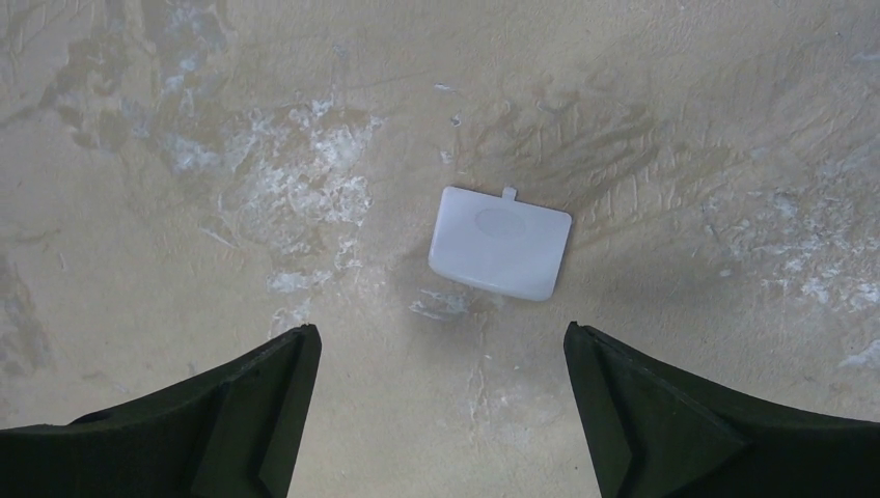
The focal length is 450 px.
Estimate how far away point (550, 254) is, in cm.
16.5
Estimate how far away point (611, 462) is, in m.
0.112
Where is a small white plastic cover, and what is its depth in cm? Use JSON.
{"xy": [499, 236], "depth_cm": 16.8}
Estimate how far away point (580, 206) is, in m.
0.163
